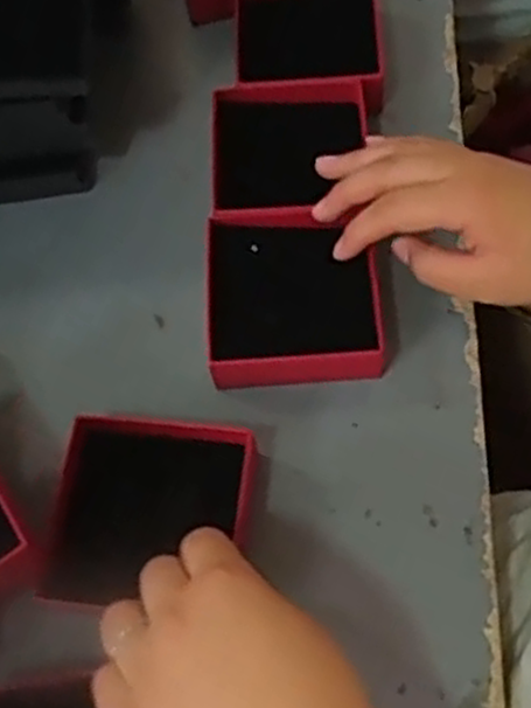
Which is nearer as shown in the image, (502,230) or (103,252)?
(502,230)

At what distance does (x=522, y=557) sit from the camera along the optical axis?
47.3cm

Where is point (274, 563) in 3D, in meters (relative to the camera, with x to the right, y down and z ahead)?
(0.005, 0.099, 0.437)

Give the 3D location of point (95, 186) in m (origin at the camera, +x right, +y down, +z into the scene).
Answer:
(-0.101, -0.100, 0.538)

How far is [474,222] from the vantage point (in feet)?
1.349

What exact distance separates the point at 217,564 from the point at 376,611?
0.377 feet

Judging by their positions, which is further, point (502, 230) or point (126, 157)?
point (126, 157)

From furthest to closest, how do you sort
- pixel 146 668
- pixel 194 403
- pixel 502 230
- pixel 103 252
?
pixel 103 252 > pixel 194 403 > pixel 502 230 > pixel 146 668

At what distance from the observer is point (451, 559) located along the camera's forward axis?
431 mm

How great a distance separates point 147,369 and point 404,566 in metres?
0.166

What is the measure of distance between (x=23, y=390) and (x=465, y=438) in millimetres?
233

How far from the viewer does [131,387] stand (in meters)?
0.481

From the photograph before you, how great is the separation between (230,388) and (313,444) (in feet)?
0.172

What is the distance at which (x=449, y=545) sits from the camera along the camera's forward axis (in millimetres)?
435

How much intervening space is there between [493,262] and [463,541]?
5.28 inches

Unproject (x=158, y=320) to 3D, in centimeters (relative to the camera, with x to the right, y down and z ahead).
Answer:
(-5.9, -1.9, 50.0)

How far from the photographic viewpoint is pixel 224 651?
315mm

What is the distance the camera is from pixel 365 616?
424 mm

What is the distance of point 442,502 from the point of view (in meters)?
0.444

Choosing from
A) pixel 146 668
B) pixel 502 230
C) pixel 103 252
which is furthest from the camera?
pixel 103 252

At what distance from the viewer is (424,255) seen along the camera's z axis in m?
0.438

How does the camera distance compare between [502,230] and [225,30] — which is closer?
[502,230]

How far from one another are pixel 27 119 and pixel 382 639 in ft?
1.026
